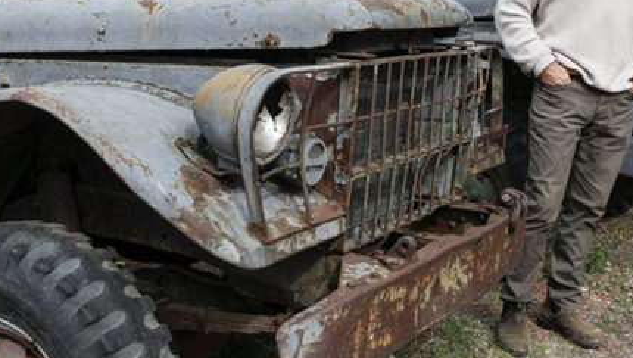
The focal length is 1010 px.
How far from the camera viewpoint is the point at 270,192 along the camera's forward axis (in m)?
2.48

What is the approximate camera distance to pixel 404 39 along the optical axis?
3024mm

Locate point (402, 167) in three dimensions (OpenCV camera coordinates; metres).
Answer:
(0.24, -0.03, 2.96)

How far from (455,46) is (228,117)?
46.5 inches

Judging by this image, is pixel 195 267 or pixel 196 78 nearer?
pixel 196 78

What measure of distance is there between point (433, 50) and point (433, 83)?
0.13 metres

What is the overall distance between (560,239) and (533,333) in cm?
42

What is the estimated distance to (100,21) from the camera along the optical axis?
9.38 feet

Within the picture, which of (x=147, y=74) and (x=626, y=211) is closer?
(x=147, y=74)

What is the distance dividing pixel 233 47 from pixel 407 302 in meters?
0.83

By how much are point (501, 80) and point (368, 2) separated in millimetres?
914

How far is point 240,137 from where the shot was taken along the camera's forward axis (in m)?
2.29

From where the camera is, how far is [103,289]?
2411 mm

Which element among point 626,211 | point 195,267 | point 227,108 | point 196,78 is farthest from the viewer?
point 626,211

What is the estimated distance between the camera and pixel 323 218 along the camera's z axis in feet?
8.23

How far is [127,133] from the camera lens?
2373 millimetres

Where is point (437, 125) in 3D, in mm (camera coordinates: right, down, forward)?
(360, -160, 3114)

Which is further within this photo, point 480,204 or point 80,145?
point 480,204

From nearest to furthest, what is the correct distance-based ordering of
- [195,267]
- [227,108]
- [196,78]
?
[227,108], [196,78], [195,267]

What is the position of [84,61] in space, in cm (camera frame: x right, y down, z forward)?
(-68, -34, 289)

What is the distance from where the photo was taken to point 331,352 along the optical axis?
2.48 m

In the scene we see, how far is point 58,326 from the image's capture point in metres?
2.39

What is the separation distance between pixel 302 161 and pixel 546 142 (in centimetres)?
171
